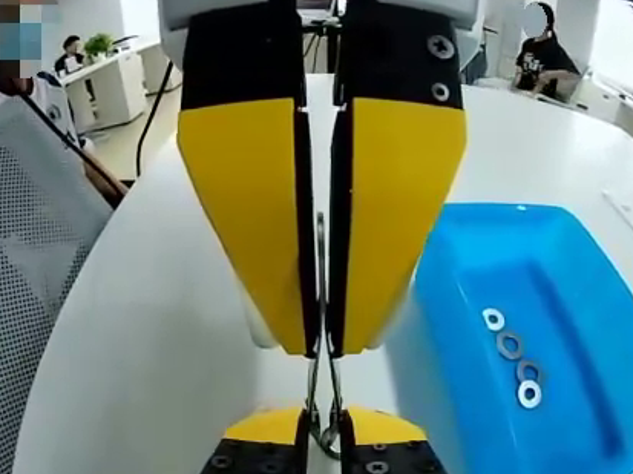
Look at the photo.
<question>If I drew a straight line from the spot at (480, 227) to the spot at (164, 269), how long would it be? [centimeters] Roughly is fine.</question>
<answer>21 cm.</answer>
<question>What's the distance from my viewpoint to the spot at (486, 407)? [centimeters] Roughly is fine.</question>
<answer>10 cm.</answer>
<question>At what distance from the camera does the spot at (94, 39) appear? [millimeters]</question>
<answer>2324 mm.</answer>
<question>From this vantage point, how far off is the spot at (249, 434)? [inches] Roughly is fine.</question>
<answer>3 in.</answer>
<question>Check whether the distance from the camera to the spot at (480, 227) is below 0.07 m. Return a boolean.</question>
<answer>False</answer>
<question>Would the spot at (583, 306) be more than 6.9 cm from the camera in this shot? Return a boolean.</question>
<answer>True</answer>
